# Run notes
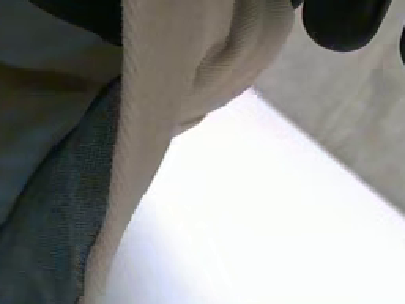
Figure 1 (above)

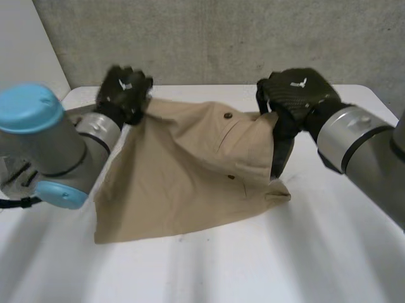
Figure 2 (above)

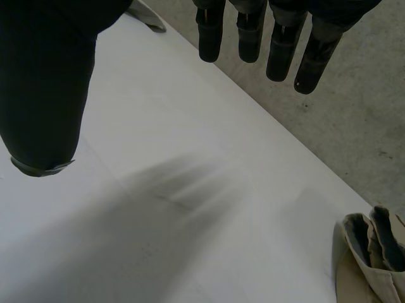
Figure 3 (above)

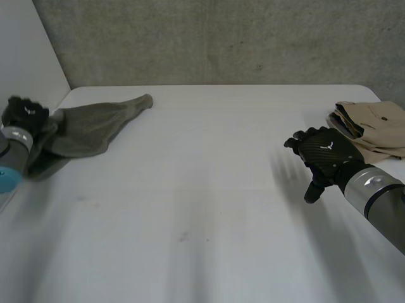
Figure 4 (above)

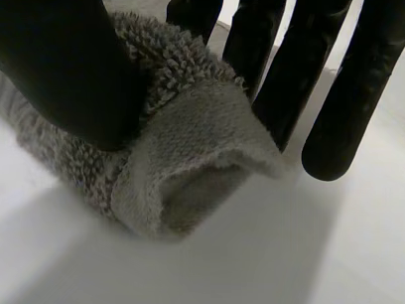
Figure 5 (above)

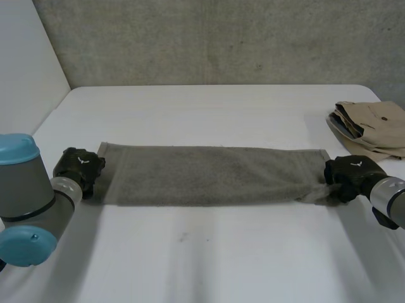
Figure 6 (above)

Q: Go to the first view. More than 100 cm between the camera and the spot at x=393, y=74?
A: Nope.
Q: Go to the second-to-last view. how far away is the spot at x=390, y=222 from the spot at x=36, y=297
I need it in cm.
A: 15.3 cm.
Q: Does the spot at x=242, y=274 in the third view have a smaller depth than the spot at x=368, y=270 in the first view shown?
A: Yep.
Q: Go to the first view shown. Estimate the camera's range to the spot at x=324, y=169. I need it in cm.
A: 69.4 cm.
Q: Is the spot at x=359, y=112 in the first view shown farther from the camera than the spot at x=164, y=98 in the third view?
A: Yep.
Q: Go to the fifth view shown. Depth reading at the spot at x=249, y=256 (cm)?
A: 13.7 cm.
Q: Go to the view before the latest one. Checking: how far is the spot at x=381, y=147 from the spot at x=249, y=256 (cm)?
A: 13.5 cm.
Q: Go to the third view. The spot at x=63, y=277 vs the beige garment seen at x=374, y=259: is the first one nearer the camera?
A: Yep.
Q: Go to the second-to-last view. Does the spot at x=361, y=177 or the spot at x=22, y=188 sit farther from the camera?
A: The spot at x=361, y=177.
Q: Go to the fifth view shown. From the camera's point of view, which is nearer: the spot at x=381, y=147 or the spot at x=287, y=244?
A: The spot at x=287, y=244.
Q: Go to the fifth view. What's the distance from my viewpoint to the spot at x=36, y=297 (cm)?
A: 10.3 cm.
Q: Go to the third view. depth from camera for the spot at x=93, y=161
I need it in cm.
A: 22.9 cm.
